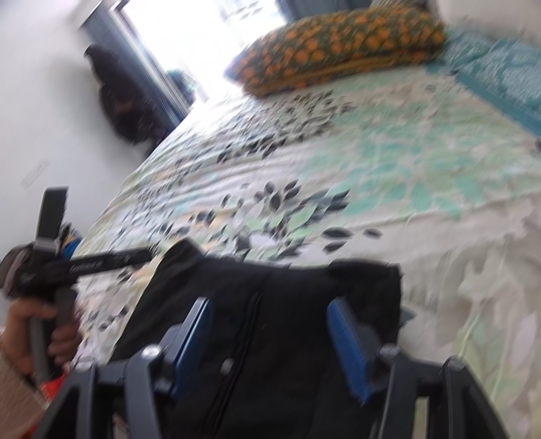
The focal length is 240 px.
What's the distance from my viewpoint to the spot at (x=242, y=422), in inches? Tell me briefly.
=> That's 4.8 inches.
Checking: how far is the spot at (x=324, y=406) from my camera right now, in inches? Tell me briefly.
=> Its depth is about 4.4 inches.
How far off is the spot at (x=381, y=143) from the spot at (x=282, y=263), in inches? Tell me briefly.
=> About 11.9 inches.
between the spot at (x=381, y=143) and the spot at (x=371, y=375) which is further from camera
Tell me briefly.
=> The spot at (x=381, y=143) sits farther back.
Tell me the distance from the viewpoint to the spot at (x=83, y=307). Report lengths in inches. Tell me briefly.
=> It's roughly 15.8 inches from the lens.
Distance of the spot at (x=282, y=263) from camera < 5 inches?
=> No.
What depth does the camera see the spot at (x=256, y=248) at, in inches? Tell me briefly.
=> Roughly 12.8 inches.
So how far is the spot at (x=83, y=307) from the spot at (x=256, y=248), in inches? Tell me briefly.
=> 17.2 inches or so.
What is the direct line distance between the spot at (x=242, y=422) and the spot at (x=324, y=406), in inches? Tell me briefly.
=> Somewhere around 2.3 inches.
